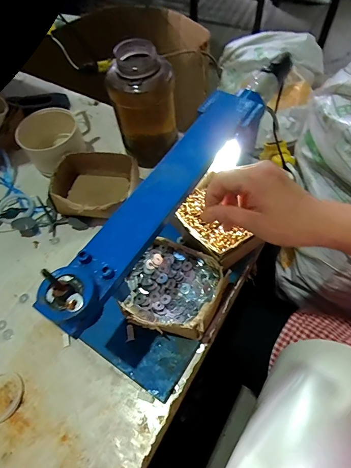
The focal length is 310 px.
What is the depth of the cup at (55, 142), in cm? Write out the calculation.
Edge pixels: (21, 121), (56, 169)
True span: about 10.9 cm
Apparent span = sqrt((56 - 21)^2 + (169 - 121)^2) = 59 px
Distance = focal length * true span / apparent span = 310 * 10.9 / 59 = 57.3 cm
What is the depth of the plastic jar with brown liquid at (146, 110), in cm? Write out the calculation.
Edge pixels: (122, 41), (159, 161)
True span: about 21.5 cm
Apparent span = sqrt((159 - 122)^2 + (161 - 41)^2) = 126 px
Distance = focal length * true span / apparent span = 310 * 21.5 / 126 = 52.9 cm
